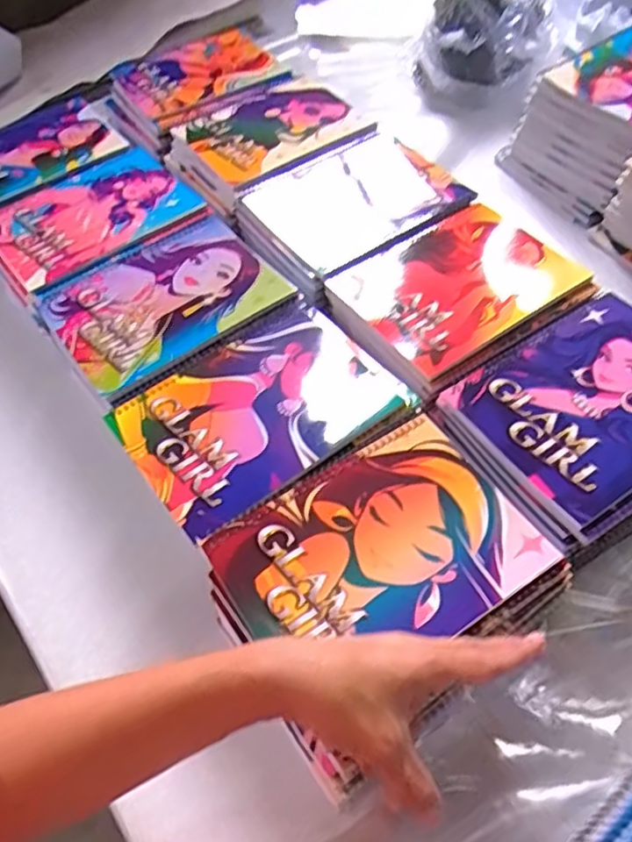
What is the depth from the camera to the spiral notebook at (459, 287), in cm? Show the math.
Edge pixels: (366, 351), (531, 235)
True span parallel to the image plane ~ 18.7 cm
Span in pixels = sqrt((531 - 366)**2 + (351 - 235)**2) = 202 px
Focal length ~ 640 px
Distance from the camera = focal length * true span / span in pixels = 640 * 18.7 / 202 = 59.2 cm
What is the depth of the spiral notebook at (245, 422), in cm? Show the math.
Edge pixels: (147, 482), (360, 348)
True span parallel to the image plane ~ 20.7 cm
Span in pixels = sqrt((360 - 147)**2 + (482 - 348)**2) = 252 px
Distance from the camera = focal length * true span / span in pixels = 640 * 20.7 / 252 = 52.6 cm
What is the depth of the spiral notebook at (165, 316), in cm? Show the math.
Edge pixels: (67, 351), (253, 253)
True span parallel to the image plane ~ 19.8 cm
Span in pixels = sqrt((253 - 67)**2 + (351 - 253)**2) = 210 px
Distance from the camera = focal length * true span / span in pixels = 640 * 19.8 / 210 = 60.3 cm
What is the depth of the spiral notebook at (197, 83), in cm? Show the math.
Edge pixels: (132, 103), (264, 48)
True span parallel to the image plane ~ 19.0 cm
Span in pixels = sqrt((264 - 132)**2 + (103 - 48)**2) = 143 px
Distance from the camera = focal length * true span / span in pixels = 640 * 19.0 / 143 = 85.0 cm
